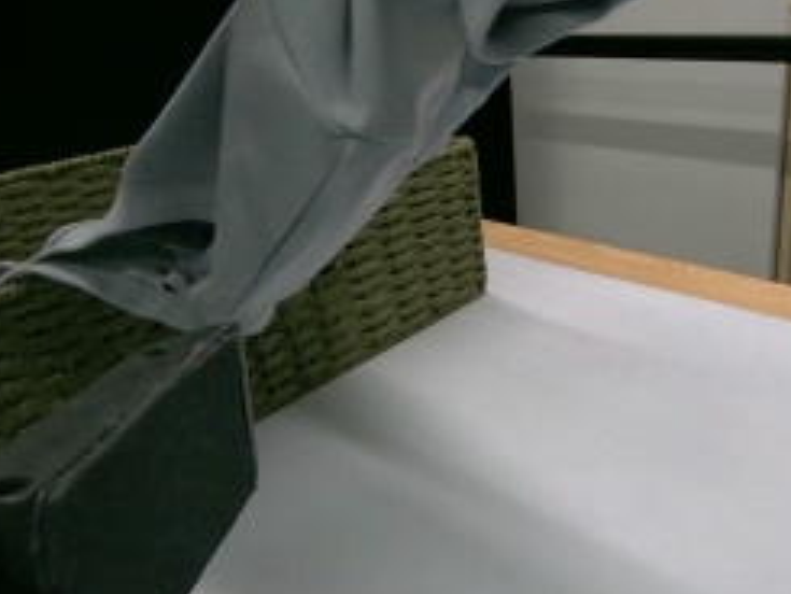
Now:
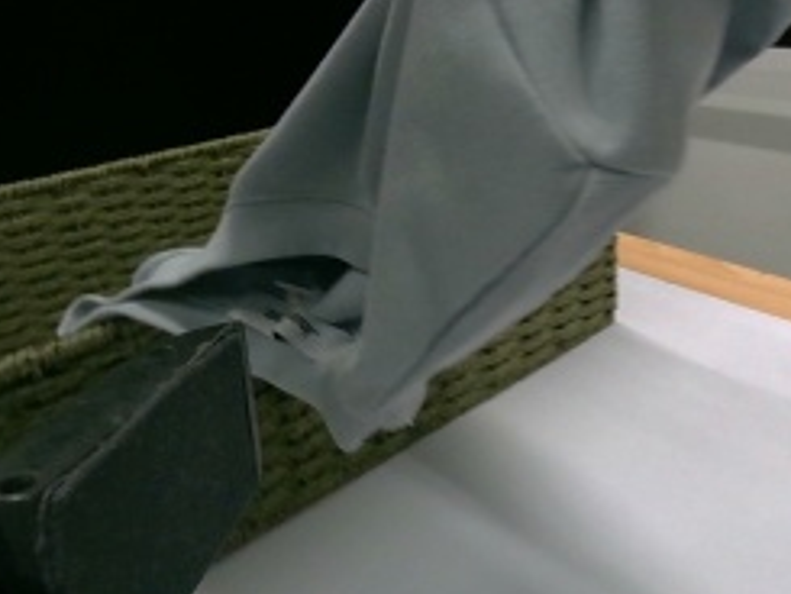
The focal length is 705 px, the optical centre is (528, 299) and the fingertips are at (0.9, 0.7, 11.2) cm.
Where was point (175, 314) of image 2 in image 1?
[81, 272]
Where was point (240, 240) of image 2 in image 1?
[132, 211]
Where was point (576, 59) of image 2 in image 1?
[340, 70]
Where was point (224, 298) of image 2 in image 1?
[123, 259]
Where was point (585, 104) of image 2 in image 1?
[346, 98]
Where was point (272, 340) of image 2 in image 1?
[162, 290]
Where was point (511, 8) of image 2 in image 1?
[291, 38]
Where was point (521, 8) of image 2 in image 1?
[297, 38]
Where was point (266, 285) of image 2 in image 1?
[157, 248]
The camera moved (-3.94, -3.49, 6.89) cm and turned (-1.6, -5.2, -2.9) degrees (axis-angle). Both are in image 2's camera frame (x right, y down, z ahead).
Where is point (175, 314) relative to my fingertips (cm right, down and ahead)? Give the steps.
In image 1: (81, 272)
Lens distortion: small
Corrected for the turn = (81, 272) rotated by (1.6, 5.2, 2.9) degrees = (168, 234)
Parallax in y = 234 − 314 = -80 px
Pixels from centre = 234 − 299 = -65 px
Depth = (focal length × move down − pixels from centre × move ahead) ÷ parallax = (705 × (-3.49) − (-65) × 6.89) ÷ (-80) = (-2460.45 − (-447.85)) ÷ (-80) = -2012.6 ÷ (-80) = 25.2 cm
Right of the camera = (x − centre x) × depth ÷ focal length = (175 − 528) × 25.2 ÷ 705 = -12.6 cm
Down from the camera = (y − centre y) × depth ÷ focal length = (314 − 299) × 25.2 ÷ 705 = 0.5 cm
From the fingertips = (right, down, depth) − fingertips = (-12.6, 0.5, 25.2) − (0.9, 0.7, 11.2) = (-13.5, -0.2, 14.0) cm
Would the fingertips close on that exact spot? no
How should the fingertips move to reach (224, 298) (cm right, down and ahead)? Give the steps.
In image 1: (123, 259)
Lens distortion: small
Corrected for the turn = (123, 259) rotated by (1.6, 5.2, 2.9) degrees = (206, 223)
Parallax in y = 223 − 298 = -75 px
Pixels from centre = 223 − 299 = -76 px
Depth = (focal length × move down − pixels from centre × move ahead) ÷ parallax = (705 × (-3.49) − (-76) × 6.89) ÷ (-75) = (-2460.45 − (-523.64)) ÷ (-75) = -1936.81 ÷ (-75) = 25.8 cm
Right of the camera = (x − centre x) × depth ÷ focal length = (224 − 528) × 25.8 ÷ 705 = -11.1 cm
Down from the camera = (y − centre y) × depth ÷ focal length = (298 − 299) × 25.8 ÷ 705 = 0.0 cm
From the fingertips = (right, down, depth) − fingertips = (-11.1, 0.0, 25.8) − (0.9, 0.7, 11.2) = (-12.0, -0.7, 14.6) cm
Would the fingertips close on that exact spot? no
